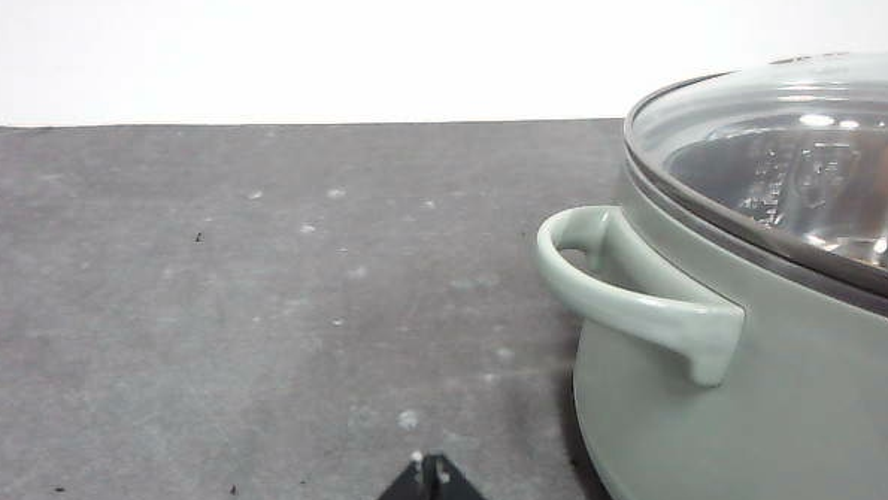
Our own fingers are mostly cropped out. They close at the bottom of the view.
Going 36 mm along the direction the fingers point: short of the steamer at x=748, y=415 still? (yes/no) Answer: Yes.
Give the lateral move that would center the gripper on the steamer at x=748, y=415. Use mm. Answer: 86 mm to the right.
